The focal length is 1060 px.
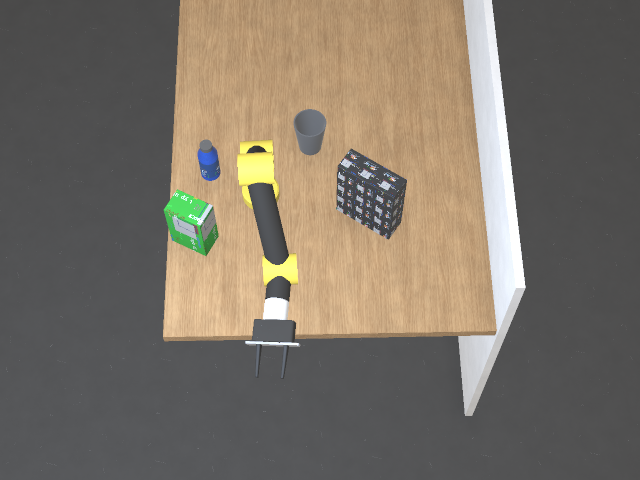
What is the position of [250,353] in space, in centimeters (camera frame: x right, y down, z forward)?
(-20.1, 32.8, 307.2)

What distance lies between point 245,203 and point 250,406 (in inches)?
27.30

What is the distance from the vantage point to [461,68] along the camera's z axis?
277.9 cm

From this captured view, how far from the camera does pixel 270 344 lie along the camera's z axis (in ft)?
7.506

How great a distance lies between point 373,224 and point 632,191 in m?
1.160

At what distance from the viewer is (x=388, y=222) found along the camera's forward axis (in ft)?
8.127

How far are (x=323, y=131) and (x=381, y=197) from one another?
0.274 m

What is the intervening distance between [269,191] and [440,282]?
501mm

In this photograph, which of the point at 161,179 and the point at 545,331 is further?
the point at 161,179

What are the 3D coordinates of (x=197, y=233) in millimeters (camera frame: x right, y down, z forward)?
(-281, -15, 2435)

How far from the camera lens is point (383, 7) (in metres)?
2.870

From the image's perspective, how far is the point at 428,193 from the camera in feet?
8.559

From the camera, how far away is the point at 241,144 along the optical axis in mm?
2416

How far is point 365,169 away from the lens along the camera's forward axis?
2400 millimetres

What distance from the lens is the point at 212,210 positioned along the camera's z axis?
2.429 metres

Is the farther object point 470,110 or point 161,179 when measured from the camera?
point 161,179

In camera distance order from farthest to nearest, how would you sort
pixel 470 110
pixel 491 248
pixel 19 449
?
1. pixel 19 449
2. pixel 470 110
3. pixel 491 248
